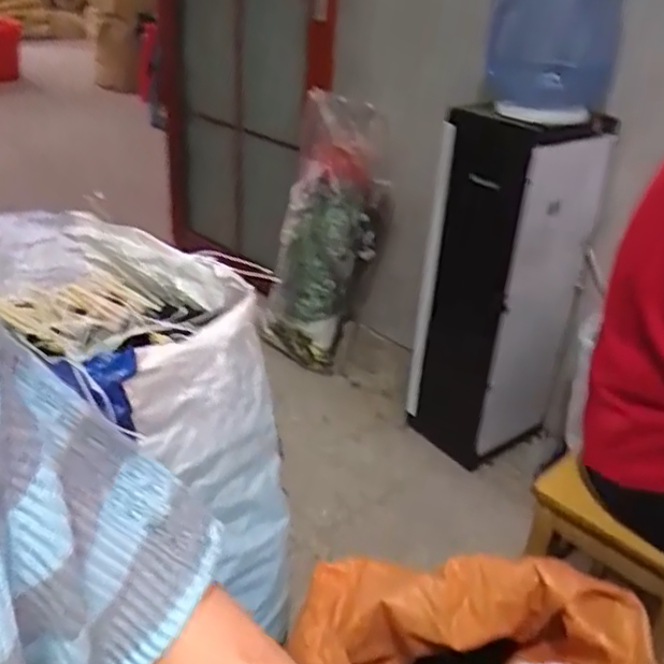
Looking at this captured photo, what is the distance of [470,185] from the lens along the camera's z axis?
1.44 metres

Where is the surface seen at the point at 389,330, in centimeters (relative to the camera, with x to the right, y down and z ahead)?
(16.8, -0.5, 205.0)

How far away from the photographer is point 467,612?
32.65 inches

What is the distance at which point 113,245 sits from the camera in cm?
77.7

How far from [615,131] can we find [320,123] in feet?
2.38

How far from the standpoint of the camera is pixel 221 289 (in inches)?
28.87

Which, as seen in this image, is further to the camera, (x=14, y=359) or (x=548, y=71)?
(x=548, y=71)

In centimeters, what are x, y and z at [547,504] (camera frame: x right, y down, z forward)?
(29.0, 23.2, 94.7)

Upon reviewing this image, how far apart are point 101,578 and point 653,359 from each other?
68.8cm

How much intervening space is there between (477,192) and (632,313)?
646 millimetres

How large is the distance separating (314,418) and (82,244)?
1.07 metres

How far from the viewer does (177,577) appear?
1.095 ft

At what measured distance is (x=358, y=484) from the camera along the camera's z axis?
1662 mm

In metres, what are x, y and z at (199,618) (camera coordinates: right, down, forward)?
(-0.064, 0.139, 0.341)

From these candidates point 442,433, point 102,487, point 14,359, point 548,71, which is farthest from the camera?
point 442,433

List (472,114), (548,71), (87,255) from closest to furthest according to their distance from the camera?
1. (87,255)
2. (548,71)
3. (472,114)

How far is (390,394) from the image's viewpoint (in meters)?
1.88

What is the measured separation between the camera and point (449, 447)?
1707 mm

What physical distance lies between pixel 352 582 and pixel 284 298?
105.5 cm

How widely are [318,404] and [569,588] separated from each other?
110.7 cm

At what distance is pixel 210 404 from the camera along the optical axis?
607 millimetres

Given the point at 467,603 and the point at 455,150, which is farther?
the point at 455,150
